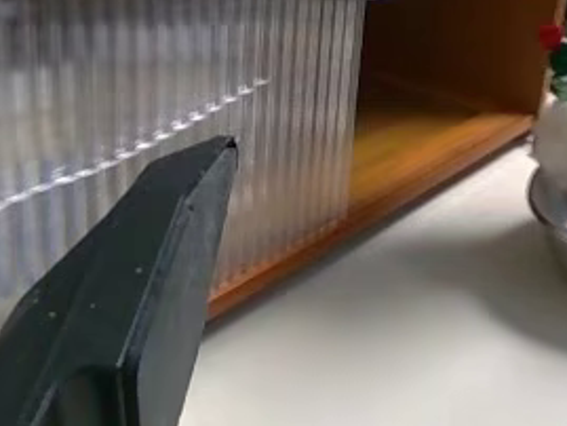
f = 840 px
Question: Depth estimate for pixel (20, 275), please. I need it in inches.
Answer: 10.3 inches from the camera.

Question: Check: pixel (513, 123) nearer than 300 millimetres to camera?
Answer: no

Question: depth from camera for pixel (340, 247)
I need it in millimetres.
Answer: Looks like 409 millimetres.

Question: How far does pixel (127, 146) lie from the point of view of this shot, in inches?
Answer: Looks like 10.8 inches.

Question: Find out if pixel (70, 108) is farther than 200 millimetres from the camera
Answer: yes

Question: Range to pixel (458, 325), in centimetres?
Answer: Its depth is about 36.1 centimetres.

